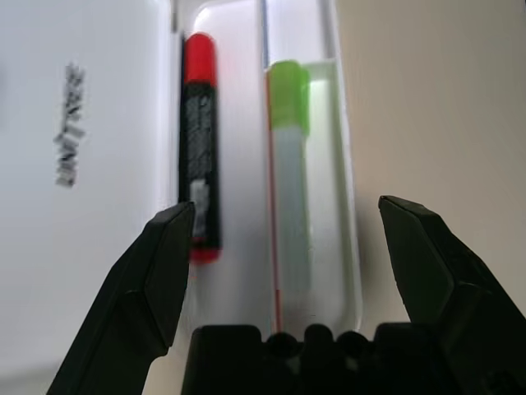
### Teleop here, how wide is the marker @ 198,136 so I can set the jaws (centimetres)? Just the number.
1.9

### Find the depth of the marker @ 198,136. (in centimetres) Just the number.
16.3

